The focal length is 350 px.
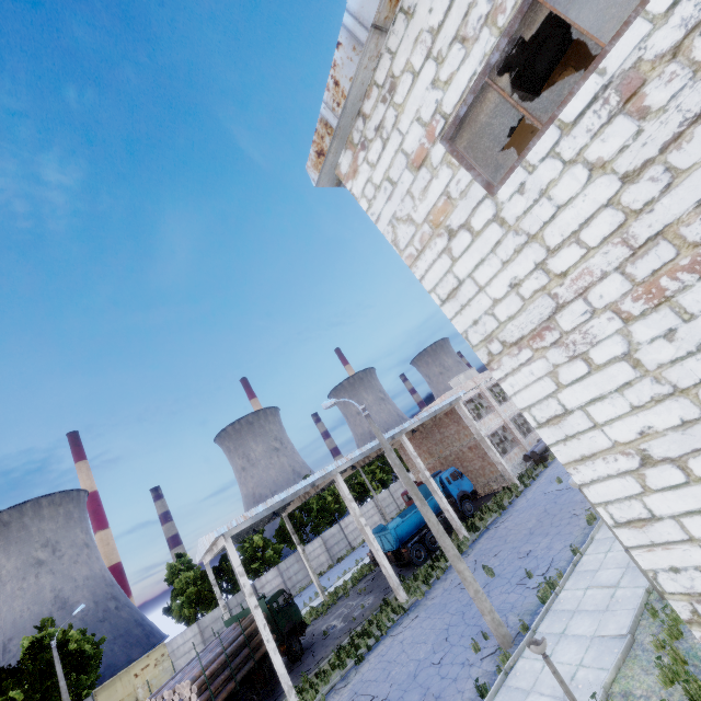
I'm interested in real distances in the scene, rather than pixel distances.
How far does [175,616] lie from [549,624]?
46512 millimetres

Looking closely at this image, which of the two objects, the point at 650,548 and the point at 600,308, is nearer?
the point at 600,308

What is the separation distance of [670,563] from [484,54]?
5.66m

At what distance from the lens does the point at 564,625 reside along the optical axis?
413 inches

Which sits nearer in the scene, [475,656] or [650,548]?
[650,548]

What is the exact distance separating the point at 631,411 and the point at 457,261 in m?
2.52

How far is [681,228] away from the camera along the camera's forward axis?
2910 mm

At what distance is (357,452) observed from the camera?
73.5 ft

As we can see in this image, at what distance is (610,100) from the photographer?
3.04 metres

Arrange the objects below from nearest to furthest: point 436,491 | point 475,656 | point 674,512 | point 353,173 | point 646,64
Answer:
1. point 646,64
2. point 674,512
3. point 353,173
4. point 475,656
5. point 436,491

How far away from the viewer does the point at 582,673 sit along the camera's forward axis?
8.65m

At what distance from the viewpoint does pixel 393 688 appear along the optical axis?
12648mm

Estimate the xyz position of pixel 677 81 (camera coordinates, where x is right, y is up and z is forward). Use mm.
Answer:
(2536, 2086, 2719)

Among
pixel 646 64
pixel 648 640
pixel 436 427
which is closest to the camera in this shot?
pixel 646 64

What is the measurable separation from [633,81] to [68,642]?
49.9 metres

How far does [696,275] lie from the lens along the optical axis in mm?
2920

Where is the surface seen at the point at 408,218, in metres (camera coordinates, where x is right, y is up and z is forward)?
(0.82, 1.89, 5.03)

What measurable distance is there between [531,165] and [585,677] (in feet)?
38.1

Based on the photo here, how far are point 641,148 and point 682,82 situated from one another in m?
0.45

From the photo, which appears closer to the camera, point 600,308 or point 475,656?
point 600,308

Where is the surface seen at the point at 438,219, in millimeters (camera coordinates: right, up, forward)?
(1169, 1736, 4648)

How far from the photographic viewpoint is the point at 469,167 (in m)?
4.17

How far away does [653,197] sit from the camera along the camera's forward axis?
3.00m
